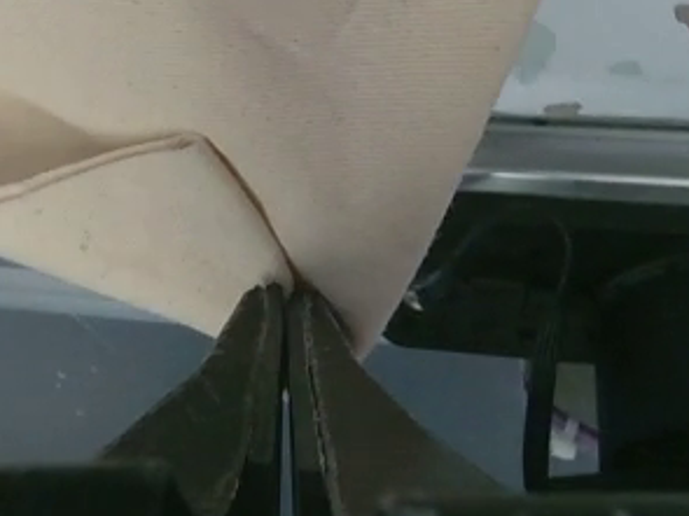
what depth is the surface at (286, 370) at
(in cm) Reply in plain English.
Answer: The surface at (286, 370) is at a depth of 11 centimeters.
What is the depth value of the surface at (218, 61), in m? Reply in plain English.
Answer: The surface at (218, 61) appears at a camera distance of 0.18 meters.
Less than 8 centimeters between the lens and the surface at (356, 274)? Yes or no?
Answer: No.
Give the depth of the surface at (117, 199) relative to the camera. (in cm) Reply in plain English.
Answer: In camera coordinates, the surface at (117, 199) has a depth of 19 centimeters.
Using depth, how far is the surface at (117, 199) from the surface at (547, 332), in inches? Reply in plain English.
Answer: The segment joining the surface at (117, 199) and the surface at (547, 332) has a length of 7 inches.
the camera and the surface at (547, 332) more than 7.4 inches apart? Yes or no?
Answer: Yes.
